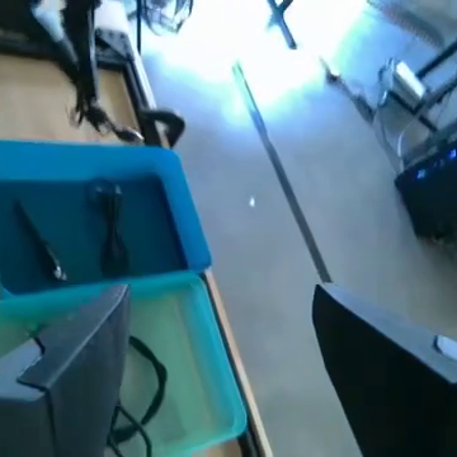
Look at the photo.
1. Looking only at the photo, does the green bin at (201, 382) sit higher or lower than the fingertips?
Lower.
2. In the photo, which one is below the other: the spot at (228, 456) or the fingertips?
The spot at (228, 456).
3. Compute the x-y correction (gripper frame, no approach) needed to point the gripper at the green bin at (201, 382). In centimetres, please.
Right: 0.3 cm, then down: 30.5 cm.
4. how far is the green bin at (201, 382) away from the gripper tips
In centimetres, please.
44.0 cm.
